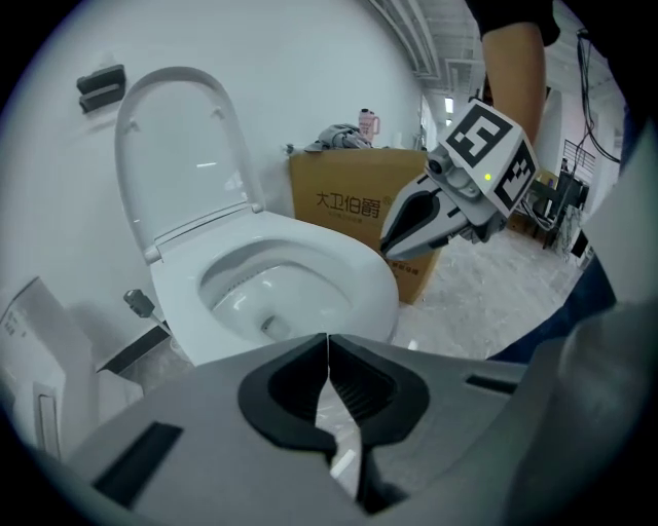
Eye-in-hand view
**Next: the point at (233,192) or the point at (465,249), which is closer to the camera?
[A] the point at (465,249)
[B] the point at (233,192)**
B

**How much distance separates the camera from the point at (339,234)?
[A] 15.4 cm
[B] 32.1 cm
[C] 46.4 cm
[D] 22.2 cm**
B

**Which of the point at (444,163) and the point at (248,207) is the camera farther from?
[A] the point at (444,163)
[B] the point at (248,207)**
B

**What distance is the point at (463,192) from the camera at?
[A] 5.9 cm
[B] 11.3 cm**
B

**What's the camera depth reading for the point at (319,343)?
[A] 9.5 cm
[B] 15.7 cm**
A

